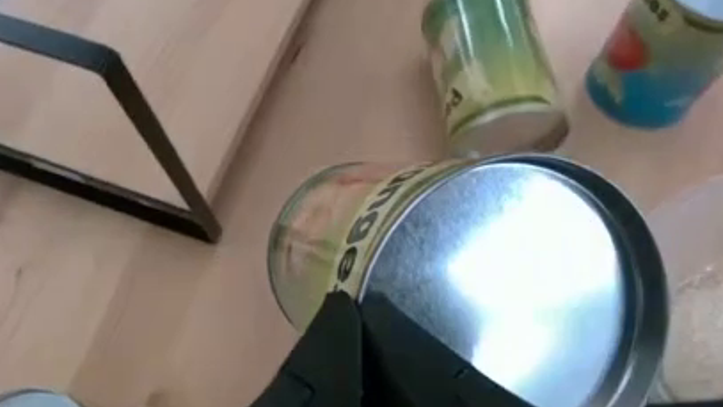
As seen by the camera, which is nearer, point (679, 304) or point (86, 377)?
point (86, 377)

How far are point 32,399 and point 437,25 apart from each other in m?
0.288

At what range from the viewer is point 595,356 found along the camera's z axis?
0.143 metres

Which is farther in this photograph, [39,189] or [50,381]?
[39,189]

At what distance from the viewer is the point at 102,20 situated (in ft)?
1.179

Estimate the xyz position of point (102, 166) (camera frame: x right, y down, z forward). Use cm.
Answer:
(-14.8, -2.1, 31.5)

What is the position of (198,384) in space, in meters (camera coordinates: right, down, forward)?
(-0.092, 0.101, 0.311)

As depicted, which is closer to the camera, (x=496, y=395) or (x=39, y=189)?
(x=496, y=395)

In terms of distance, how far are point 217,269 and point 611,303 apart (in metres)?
0.246

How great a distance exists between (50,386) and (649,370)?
0.302 metres

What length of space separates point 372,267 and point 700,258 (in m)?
0.296

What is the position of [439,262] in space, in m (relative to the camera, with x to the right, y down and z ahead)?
(0.017, 0.013, 0.131)

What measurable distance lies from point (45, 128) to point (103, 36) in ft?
0.237

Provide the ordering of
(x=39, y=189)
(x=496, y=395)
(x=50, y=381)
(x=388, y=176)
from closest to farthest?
(x=496, y=395) < (x=388, y=176) < (x=50, y=381) < (x=39, y=189)

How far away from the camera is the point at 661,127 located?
38.7 cm

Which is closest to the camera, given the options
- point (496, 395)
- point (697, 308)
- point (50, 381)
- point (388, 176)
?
point (496, 395)

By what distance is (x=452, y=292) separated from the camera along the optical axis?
13.3 centimetres

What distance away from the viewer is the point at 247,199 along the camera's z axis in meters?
0.360

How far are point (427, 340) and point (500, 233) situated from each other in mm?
57

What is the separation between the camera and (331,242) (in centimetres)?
13.4

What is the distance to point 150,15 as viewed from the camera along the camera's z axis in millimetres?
362

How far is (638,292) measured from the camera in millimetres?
143

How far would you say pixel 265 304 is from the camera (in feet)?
1.089
